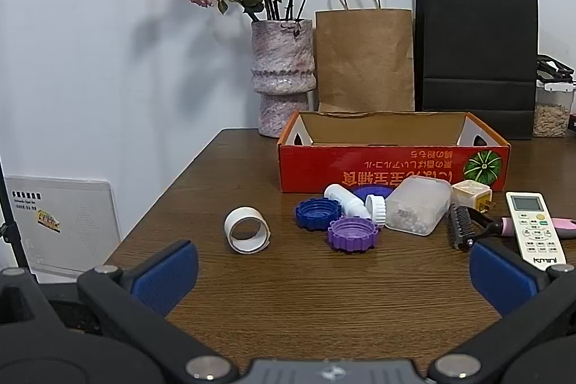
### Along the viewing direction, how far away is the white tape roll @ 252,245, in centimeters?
approx. 44.4 centimeters

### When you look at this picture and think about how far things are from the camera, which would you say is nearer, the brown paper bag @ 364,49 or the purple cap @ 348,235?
the purple cap

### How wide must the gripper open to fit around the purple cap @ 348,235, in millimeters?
approx. 52 millimeters

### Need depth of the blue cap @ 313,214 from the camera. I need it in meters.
approx. 0.497 meters

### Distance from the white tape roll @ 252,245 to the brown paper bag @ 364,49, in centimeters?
approx. 55.0 centimeters

